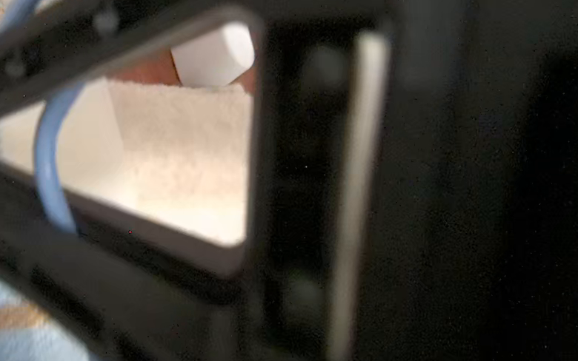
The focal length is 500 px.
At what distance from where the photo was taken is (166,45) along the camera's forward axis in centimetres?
5.7

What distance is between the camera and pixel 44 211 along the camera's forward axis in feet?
0.24

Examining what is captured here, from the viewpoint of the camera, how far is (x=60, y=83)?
6.0 centimetres

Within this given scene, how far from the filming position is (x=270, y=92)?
5.4cm

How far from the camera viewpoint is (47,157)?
69mm
